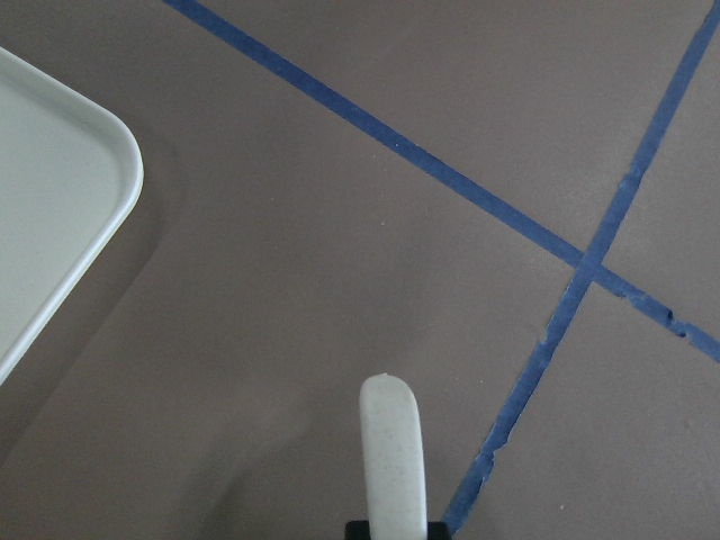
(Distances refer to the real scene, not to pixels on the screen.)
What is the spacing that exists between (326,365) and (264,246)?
6.2 centimetres

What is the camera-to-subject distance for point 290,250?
245 millimetres

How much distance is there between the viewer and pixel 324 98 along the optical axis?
26.2 centimetres

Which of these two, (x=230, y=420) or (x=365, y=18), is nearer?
(x=230, y=420)

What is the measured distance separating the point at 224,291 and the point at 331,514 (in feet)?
0.354

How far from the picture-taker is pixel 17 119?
238 millimetres

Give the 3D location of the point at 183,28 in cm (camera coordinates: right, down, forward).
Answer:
(-8.8, -12.2, 26.0)

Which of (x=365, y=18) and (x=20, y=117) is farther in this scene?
(x=365, y=18)

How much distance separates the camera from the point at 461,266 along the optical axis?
0.834 ft

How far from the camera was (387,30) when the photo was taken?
275mm

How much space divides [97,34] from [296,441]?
21.6cm

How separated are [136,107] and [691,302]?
0.291 m

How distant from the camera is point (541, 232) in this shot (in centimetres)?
26.3

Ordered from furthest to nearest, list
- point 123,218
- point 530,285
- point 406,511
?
1. point 530,285
2. point 123,218
3. point 406,511

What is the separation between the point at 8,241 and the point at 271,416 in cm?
13.8

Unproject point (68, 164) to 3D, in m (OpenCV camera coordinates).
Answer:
(-0.133, -0.049, 0.237)

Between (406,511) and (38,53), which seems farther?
(38,53)

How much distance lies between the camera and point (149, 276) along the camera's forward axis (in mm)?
234

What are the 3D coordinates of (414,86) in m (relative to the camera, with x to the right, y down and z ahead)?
(0.028, -0.097, 0.270)

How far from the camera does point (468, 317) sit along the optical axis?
24.9 cm

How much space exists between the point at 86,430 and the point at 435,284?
16.6cm

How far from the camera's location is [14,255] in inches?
8.91

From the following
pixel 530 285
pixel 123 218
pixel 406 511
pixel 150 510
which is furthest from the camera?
pixel 530 285
